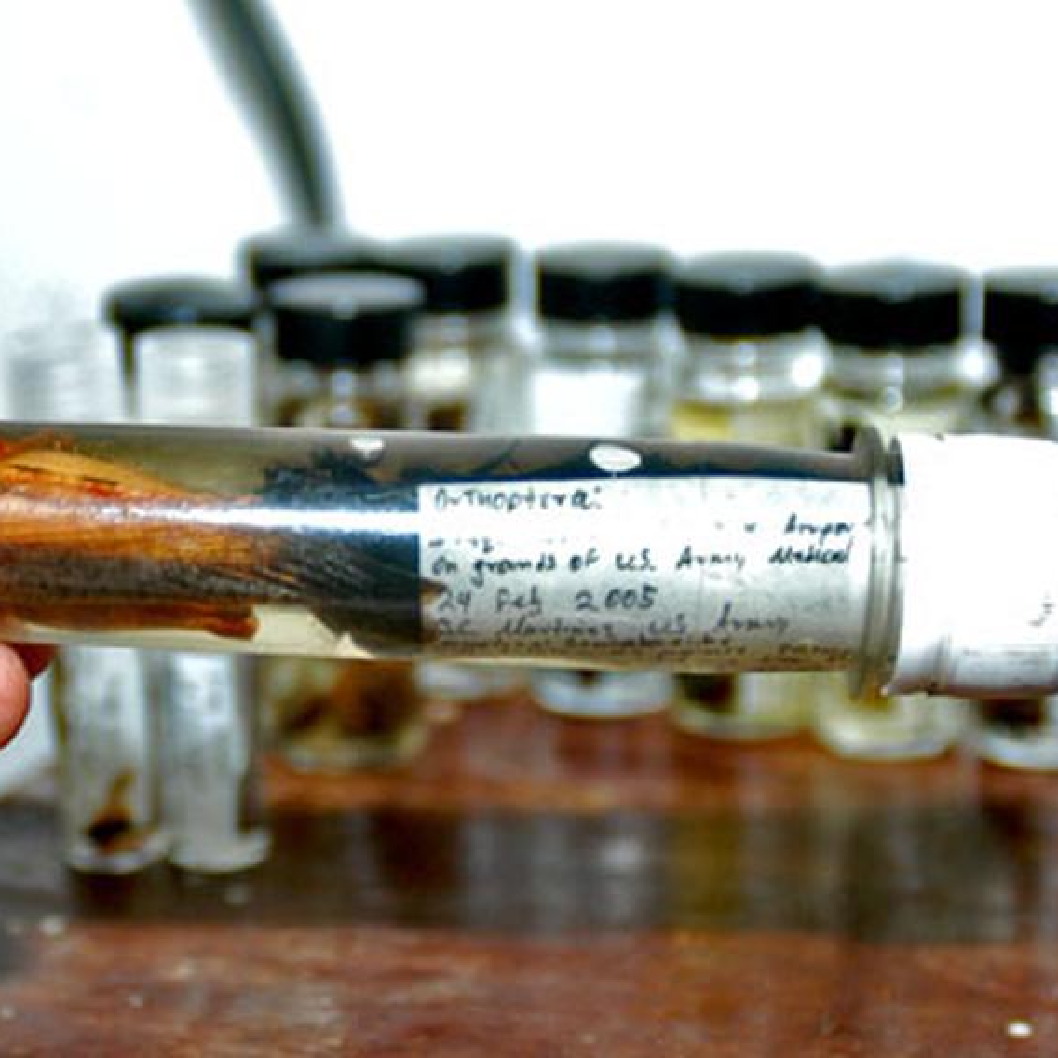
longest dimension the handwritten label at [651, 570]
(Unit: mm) 43mm
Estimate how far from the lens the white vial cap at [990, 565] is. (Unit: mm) 340mm
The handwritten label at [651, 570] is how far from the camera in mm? 346mm
